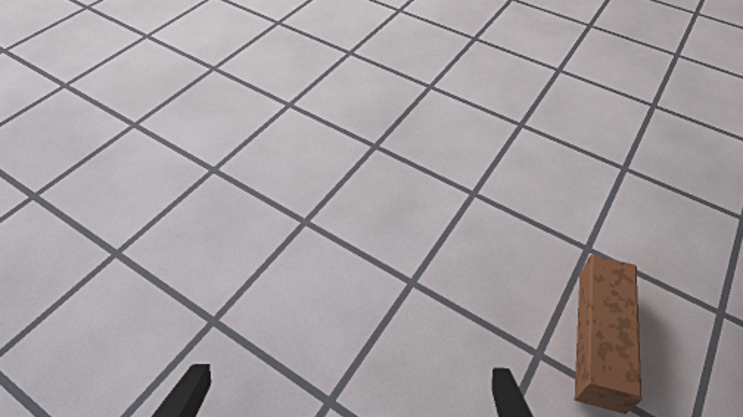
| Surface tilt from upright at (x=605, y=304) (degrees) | 90 |
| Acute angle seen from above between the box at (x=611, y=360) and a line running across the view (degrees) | 73 |
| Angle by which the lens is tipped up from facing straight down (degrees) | 37 |
